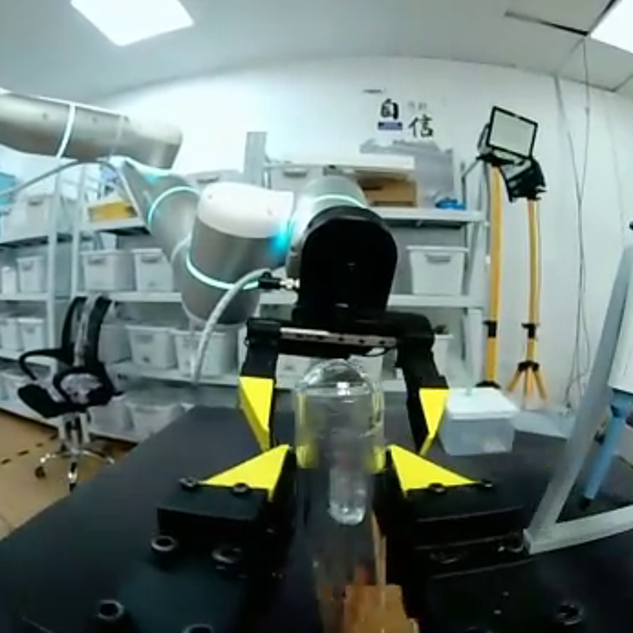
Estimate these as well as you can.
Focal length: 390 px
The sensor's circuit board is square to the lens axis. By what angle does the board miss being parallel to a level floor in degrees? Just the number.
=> 85
